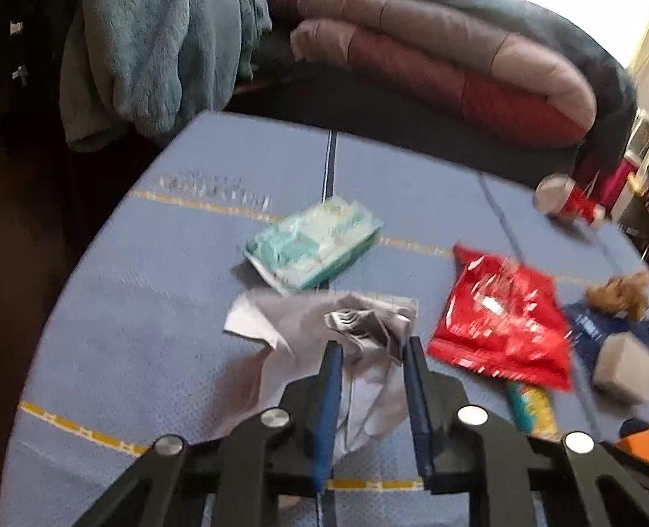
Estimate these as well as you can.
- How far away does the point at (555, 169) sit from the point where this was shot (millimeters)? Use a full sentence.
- From where the picture was taken, the point at (555, 169) is about 459 mm away.
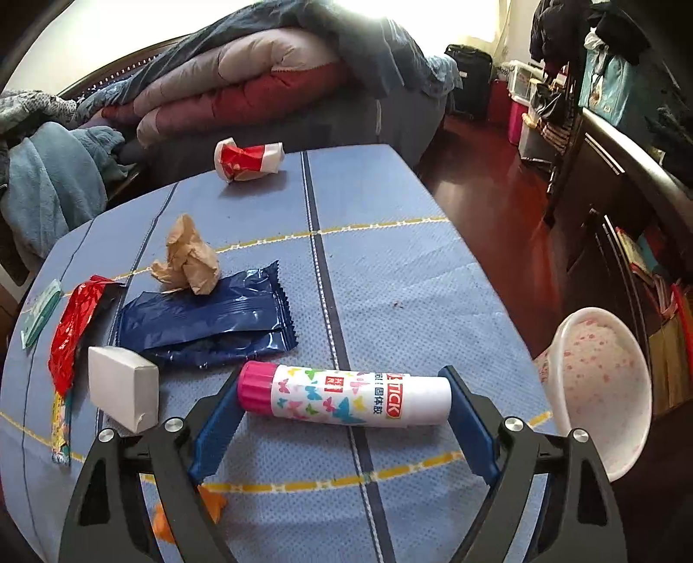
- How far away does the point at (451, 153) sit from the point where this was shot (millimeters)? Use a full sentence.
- From where the picture was taken, the point at (451, 153) is about 1367 mm away.
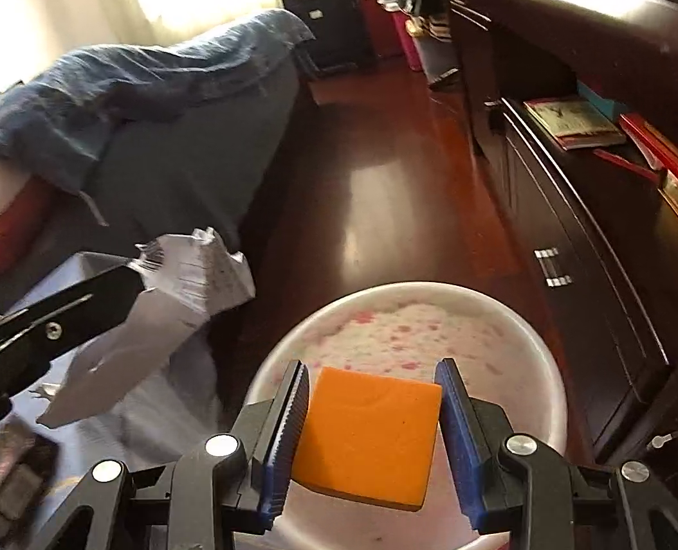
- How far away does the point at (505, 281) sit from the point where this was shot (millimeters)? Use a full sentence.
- From where the picture was taken, the point at (505, 281) is about 831 mm away.
